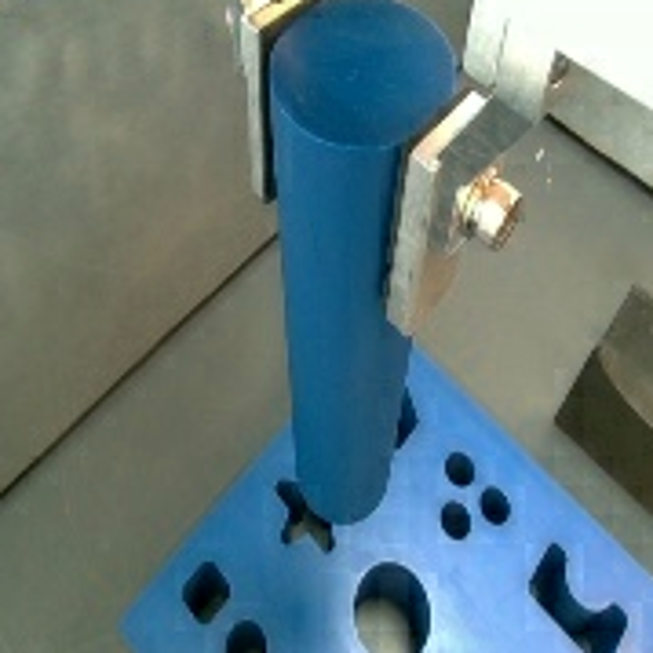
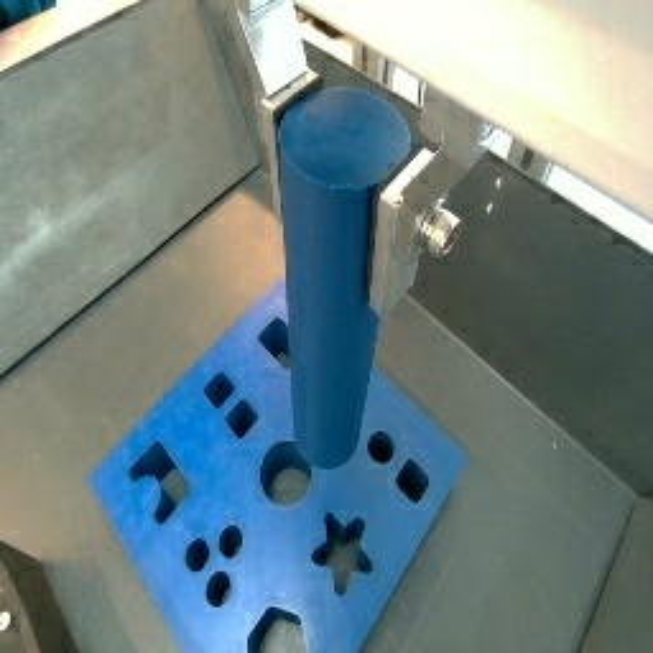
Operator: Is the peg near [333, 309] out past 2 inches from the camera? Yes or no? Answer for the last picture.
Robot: Yes.
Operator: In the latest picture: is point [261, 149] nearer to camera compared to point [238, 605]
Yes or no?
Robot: No.
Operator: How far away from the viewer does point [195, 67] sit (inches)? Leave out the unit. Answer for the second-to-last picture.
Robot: 17.9
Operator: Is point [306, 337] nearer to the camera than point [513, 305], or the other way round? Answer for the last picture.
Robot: point [306, 337]
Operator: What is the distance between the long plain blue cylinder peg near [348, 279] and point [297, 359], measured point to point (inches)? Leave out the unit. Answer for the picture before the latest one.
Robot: 1.5
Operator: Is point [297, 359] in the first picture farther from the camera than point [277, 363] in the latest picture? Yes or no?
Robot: No.
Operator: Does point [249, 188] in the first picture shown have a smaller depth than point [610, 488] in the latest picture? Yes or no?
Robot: No.
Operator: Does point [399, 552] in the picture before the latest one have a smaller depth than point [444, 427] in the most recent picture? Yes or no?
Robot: Yes.
